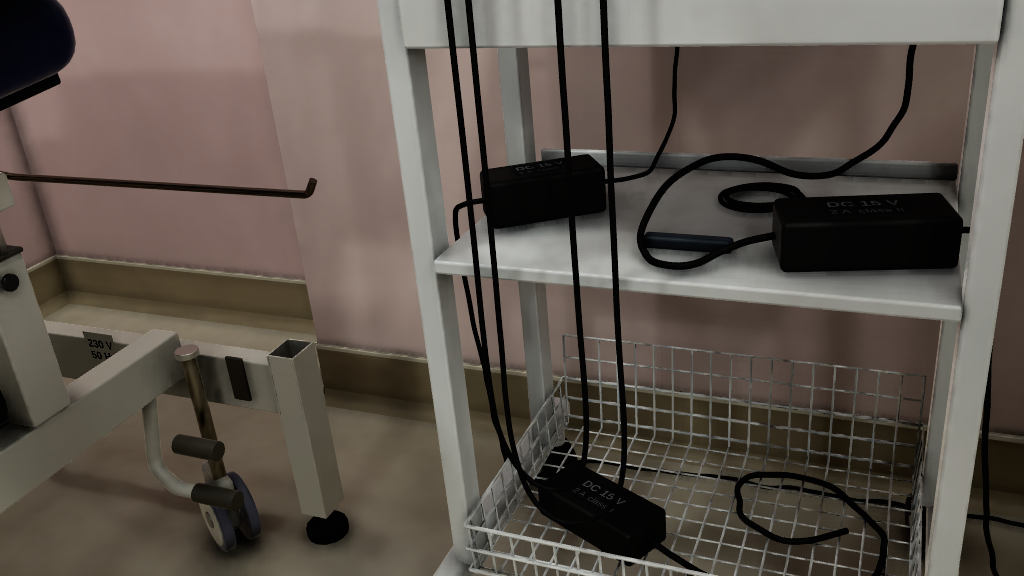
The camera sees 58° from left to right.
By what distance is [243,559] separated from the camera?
1.181 meters

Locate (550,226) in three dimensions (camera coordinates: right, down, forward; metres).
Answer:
(0.035, -0.056, 0.851)

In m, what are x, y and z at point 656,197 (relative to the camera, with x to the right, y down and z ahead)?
(0.122, -0.076, 0.785)

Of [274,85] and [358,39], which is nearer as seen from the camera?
[358,39]

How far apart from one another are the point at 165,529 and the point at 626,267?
2.685ft

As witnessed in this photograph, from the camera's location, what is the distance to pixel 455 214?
882 millimetres

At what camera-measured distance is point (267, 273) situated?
174.8cm

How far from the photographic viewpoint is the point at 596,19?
65.7 centimetres

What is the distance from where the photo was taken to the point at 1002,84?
1.912 feet

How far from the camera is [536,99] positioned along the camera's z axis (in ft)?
3.819

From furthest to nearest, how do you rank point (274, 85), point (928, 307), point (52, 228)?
point (52, 228), point (274, 85), point (928, 307)

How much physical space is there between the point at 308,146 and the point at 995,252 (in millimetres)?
949

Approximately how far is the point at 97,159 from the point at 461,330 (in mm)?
894

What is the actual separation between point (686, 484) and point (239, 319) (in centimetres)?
97.2

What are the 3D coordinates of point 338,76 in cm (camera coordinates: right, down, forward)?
(-23.4, -28.6, 126.0)

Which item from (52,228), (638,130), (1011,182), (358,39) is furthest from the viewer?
(52,228)

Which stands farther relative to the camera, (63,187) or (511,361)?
(63,187)

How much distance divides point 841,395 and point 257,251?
3.506ft

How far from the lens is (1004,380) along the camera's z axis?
3.575ft

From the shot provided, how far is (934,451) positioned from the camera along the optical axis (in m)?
0.943

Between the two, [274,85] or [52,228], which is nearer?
[274,85]

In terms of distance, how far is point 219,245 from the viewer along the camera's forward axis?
5.788 ft

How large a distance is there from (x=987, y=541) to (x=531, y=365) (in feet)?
1.643
